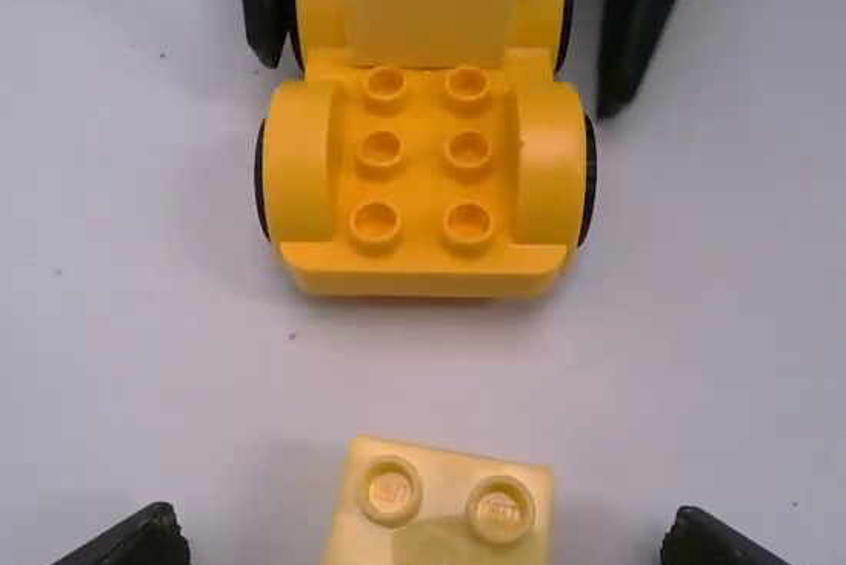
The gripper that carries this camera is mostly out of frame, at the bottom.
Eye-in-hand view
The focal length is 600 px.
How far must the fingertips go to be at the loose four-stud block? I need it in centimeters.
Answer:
approx 0.9 centimetres
